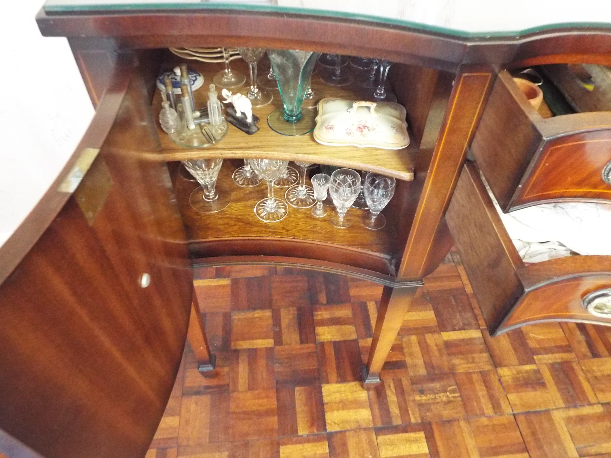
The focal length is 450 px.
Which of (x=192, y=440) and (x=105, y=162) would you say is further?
(x=192, y=440)

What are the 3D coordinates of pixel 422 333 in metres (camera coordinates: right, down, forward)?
(0.31, 0.28, 1.20)

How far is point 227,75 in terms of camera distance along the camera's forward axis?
0.74 metres

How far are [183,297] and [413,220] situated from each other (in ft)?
1.16

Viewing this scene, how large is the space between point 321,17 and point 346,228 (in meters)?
0.41

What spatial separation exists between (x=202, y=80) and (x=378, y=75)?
0.95 ft

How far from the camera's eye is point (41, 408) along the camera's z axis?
13.1 inches

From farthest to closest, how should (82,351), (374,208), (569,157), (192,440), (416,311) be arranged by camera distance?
(416,311), (192,440), (374,208), (569,157), (82,351)

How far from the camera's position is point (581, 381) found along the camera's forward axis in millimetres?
1124

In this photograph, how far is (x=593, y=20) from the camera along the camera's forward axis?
45 cm

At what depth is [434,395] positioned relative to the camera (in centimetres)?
109

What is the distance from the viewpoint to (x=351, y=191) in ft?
2.57

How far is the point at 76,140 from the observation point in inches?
39.6

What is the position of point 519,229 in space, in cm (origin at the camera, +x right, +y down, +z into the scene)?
(27, 0, 58)

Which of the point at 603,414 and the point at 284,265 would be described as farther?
the point at 603,414

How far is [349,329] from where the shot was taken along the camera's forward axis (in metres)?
1.20

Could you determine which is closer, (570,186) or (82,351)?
(82,351)

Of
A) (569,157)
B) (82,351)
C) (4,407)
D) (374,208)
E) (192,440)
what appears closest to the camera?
(4,407)

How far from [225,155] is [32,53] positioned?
1.62 feet

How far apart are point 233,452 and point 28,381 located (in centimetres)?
78

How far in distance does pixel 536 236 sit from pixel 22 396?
557 mm

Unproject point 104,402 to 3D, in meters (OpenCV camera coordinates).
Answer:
(-0.19, 0.16, 0.42)

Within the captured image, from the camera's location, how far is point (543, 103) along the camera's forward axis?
23.5 inches
